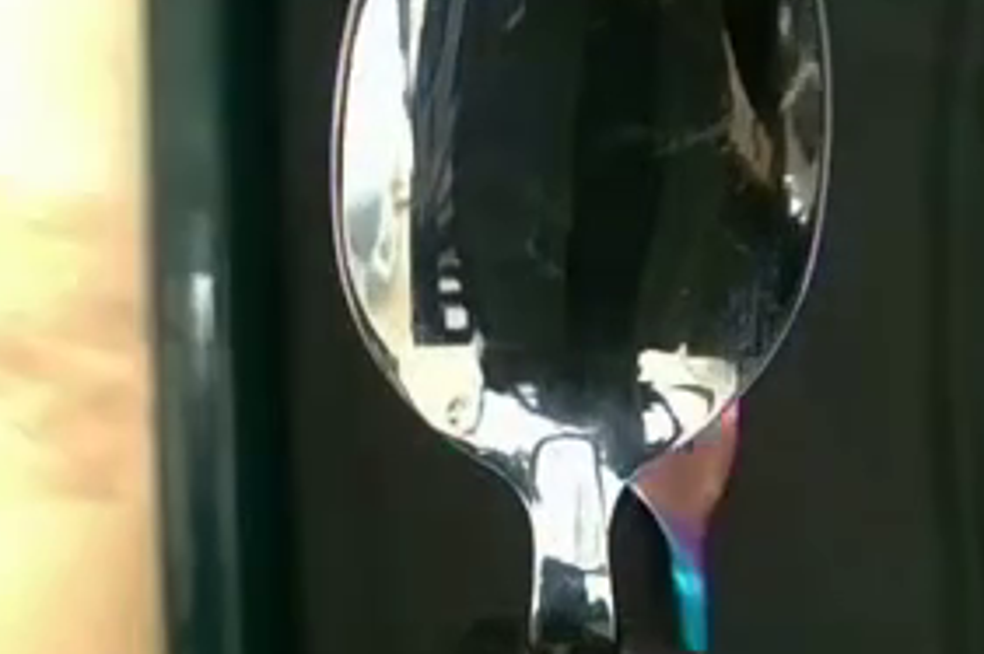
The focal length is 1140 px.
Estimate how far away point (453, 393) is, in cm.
9.8
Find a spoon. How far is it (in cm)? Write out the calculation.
Location: (583, 82)
Opposite edges: (355, 314), (789, 314)
Size in the image = 789 − 355 = 434 px
Real size ≈ 3.8 cm
Depth = focal length × real size / size in the image = 1140 × 3.8 / 434 = 10.0 cm
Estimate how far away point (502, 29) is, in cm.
9.4
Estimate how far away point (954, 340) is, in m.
0.197
